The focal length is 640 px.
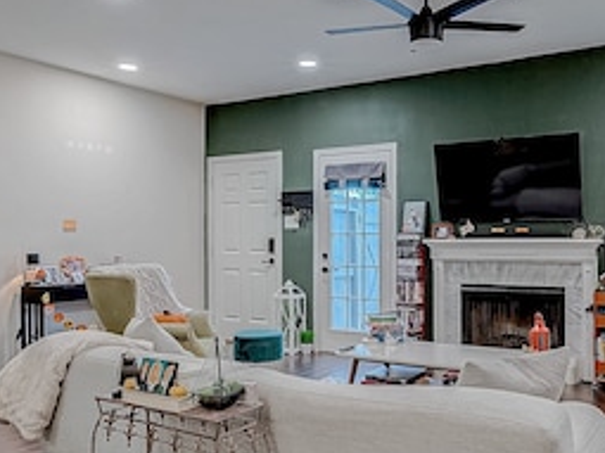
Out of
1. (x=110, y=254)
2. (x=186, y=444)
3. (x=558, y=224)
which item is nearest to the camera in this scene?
(x=186, y=444)

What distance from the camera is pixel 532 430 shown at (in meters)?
1.69

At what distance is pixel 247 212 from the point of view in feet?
24.4

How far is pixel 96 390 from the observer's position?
9.14ft

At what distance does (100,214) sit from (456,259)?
3.52 meters

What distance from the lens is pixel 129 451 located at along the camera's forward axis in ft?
8.90

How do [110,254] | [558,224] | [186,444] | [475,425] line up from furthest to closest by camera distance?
1. [110,254]
2. [558,224]
3. [186,444]
4. [475,425]

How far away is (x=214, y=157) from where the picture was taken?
7682mm

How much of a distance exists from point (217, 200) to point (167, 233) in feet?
2.47

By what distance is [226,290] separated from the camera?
298 inches

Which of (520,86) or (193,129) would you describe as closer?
(520,86)

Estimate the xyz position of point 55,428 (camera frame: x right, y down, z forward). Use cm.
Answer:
(-111, 92, 299)

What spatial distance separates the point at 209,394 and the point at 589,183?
14.0 feet

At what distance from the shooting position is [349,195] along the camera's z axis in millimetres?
6707

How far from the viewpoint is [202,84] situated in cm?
668

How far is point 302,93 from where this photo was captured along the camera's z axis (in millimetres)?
7042

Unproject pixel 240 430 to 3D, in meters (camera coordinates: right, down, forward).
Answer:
(-0.20, 0.70, 2.19)

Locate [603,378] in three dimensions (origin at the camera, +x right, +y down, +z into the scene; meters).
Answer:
(2.39, 1.20, 4.83)

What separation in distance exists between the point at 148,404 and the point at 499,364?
118 cm

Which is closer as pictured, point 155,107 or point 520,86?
point 520,86

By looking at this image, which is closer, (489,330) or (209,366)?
(209,366)

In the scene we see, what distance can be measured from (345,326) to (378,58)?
9.17 feet

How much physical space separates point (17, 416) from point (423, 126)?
175 inches
